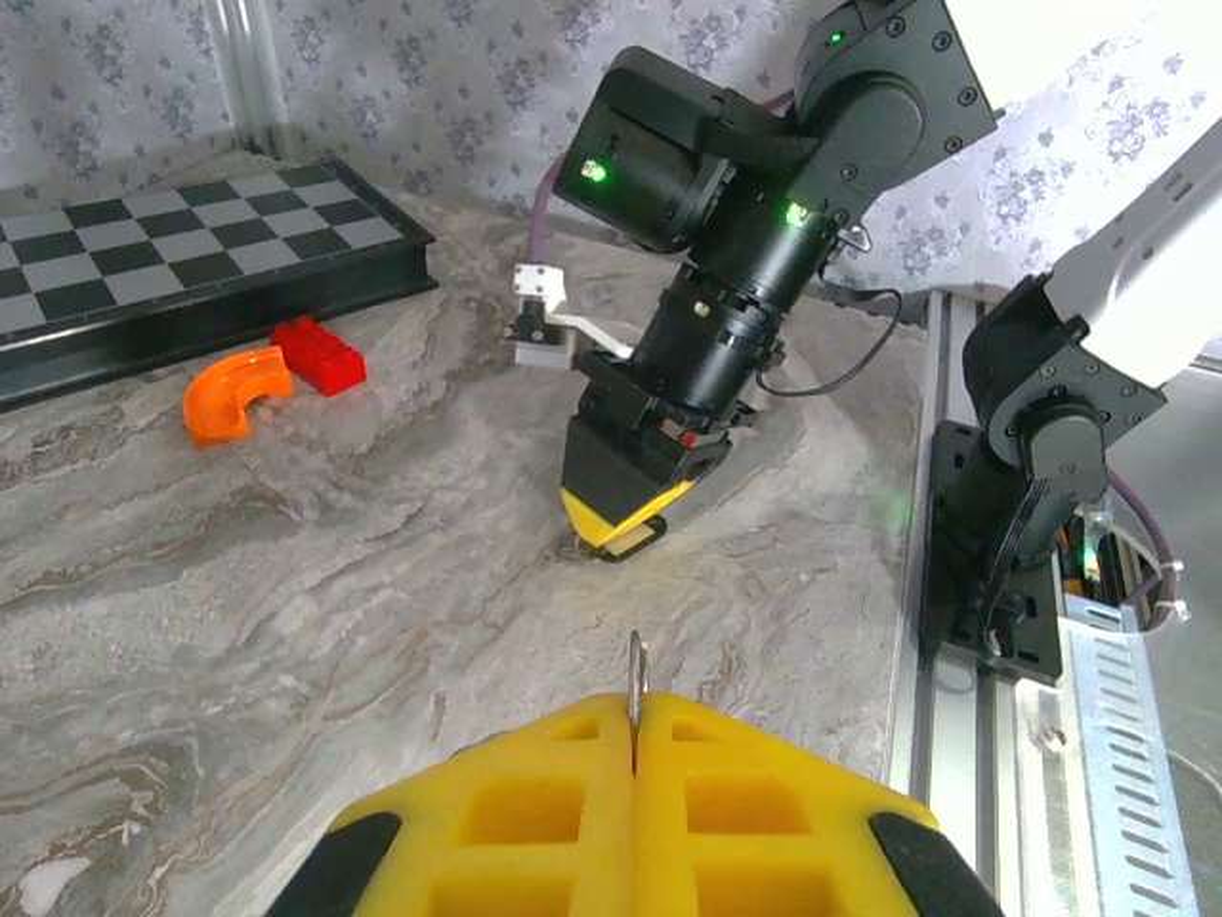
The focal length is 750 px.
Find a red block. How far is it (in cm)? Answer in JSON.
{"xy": [319, 358], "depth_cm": 48.6}
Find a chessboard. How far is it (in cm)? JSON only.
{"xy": [142, 281], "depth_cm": 49.5}
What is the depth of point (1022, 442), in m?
0.362
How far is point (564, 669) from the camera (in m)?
0.358
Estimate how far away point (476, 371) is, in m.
0.525
